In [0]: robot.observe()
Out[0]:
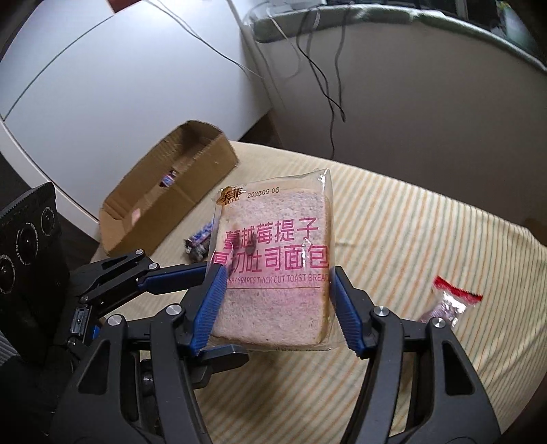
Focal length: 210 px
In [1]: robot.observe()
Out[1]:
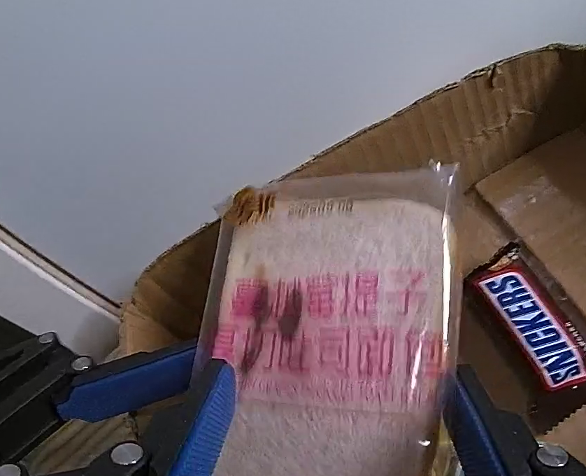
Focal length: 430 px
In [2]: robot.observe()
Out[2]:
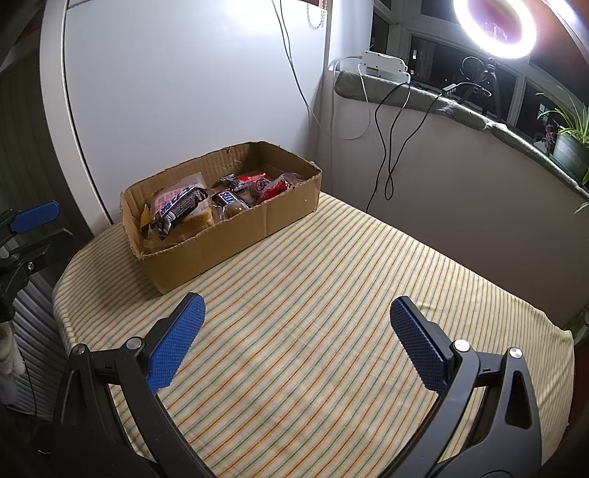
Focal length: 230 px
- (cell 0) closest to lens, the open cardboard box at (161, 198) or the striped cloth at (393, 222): The striped cloth.
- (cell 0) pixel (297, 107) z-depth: 23.8in.
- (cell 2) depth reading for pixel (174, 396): 5.5in.
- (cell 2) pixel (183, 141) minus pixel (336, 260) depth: 3.3in.
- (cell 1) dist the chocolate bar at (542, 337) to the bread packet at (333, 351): 3.4in.
